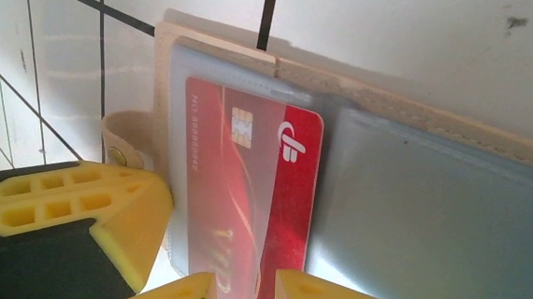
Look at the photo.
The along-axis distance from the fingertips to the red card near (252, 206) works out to 0.03 m.
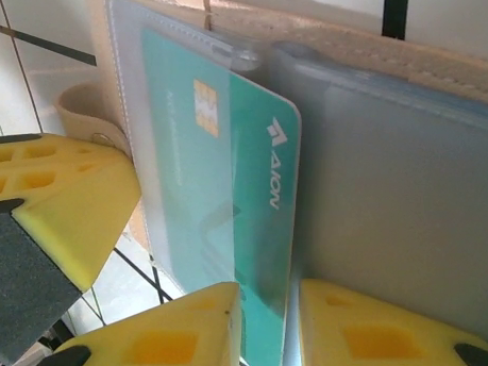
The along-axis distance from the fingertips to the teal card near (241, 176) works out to 0.01 m.
